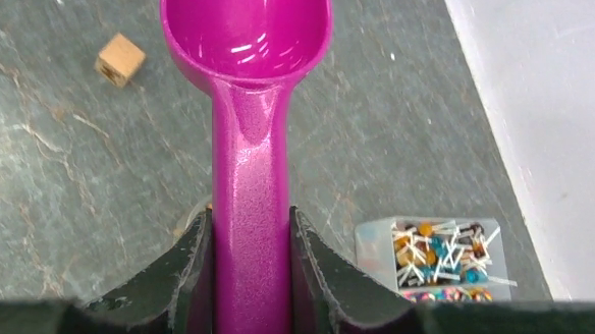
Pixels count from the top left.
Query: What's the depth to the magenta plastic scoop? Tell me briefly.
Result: 141 millimetres or so.
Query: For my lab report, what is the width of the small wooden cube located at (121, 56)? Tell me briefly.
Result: 32 millimetres or so.
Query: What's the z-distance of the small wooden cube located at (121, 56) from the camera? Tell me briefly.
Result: Estimated at 375 millimetres.
